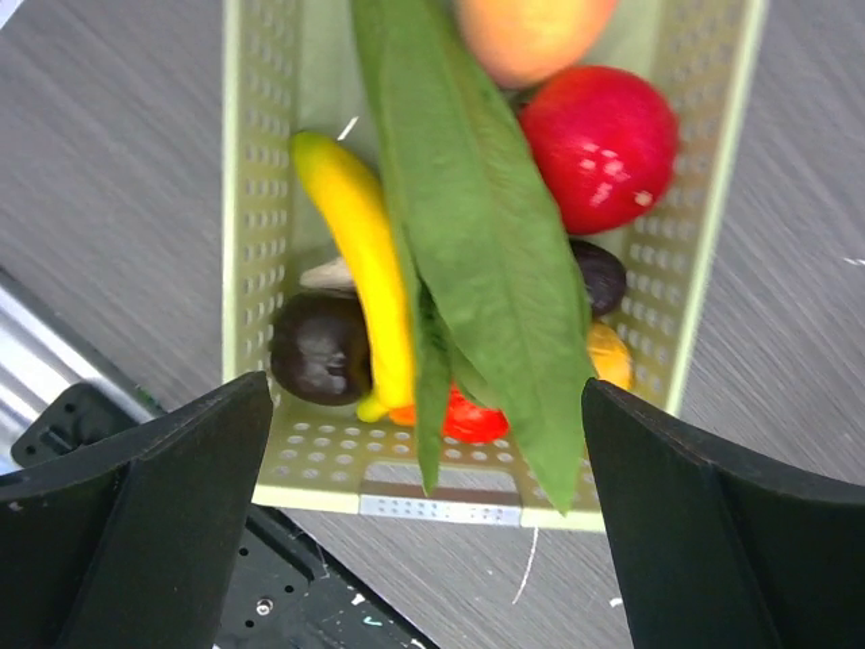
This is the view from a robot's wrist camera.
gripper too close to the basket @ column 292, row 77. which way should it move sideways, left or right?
right

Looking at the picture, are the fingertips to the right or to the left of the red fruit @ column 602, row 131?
left

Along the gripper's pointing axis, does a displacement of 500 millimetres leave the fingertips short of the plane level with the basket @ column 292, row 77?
Nope.

